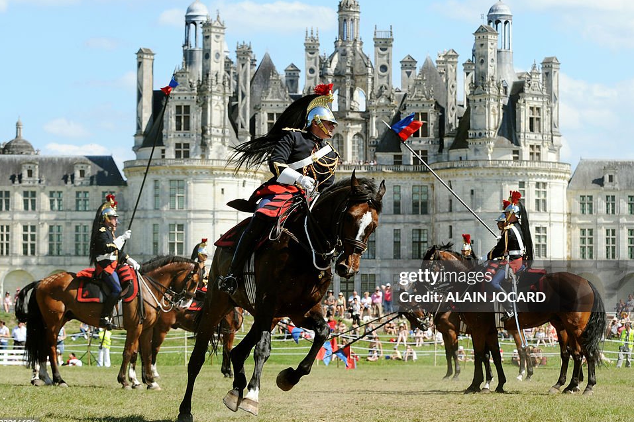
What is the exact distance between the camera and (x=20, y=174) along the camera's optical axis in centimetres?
7925

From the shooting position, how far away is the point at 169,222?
72371 mm

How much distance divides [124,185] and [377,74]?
2015 cm

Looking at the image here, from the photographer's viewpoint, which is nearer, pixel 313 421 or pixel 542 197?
pixel 313 421

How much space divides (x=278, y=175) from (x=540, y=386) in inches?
466

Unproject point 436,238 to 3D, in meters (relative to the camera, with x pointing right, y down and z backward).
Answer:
(8.47, 1.97, -76.52)

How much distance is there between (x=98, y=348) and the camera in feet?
130

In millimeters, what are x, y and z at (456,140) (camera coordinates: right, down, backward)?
(9825, -4982, -76130)

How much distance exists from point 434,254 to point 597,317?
3604 mm

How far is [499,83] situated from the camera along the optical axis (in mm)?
74113

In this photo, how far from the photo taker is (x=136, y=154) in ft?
250

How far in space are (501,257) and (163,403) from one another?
8.45m

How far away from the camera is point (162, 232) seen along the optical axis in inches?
2847

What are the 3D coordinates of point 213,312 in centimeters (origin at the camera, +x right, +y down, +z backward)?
(-144, 141, -1508)

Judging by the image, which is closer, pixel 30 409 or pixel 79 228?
pixel 30 409

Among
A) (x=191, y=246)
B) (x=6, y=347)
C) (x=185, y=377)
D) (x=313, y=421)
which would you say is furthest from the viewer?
(x=191, y=246)

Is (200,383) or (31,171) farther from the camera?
(31,171)

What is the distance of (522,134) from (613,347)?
3393 centimetres

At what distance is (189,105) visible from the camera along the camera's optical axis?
2893 inches

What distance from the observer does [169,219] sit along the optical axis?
72.2m

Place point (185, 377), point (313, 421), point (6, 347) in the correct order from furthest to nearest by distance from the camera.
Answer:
point (6, 347) → point (185, 377) → point (313, 421)

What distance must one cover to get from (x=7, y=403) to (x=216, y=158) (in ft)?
184

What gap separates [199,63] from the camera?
76922 millimetres
